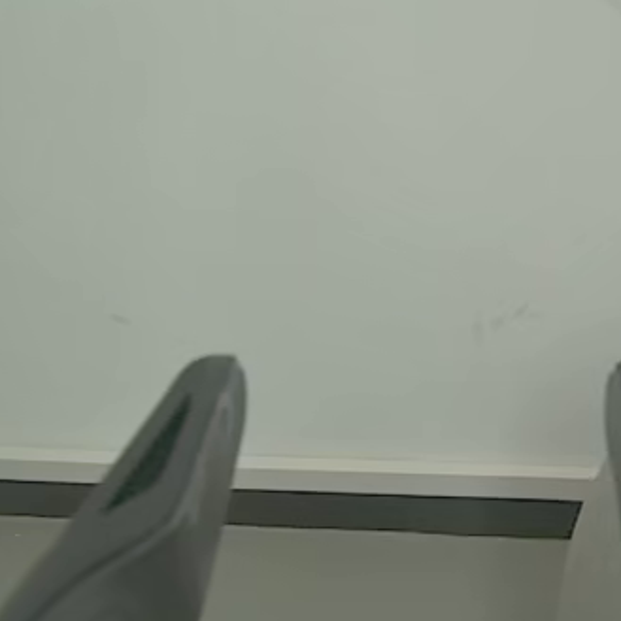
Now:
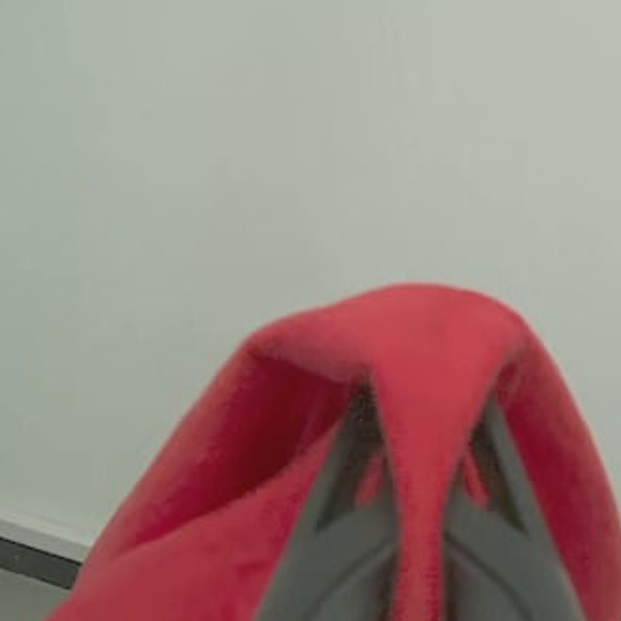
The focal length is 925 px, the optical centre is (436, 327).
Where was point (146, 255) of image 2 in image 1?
out of view
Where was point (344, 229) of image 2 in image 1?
out of view
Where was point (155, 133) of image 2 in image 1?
out of view
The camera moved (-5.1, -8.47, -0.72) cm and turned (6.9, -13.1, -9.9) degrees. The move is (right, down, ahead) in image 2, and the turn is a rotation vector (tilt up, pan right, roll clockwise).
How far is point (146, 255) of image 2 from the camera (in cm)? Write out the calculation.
Same point in image 1: out of view, so can't triangulate
Depth by eye ≈ 73.4 cm
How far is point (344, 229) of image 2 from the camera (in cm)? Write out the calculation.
Same point in image 1: out of view, so can't triangulate
Depth by eye ≈ 67.0 cm
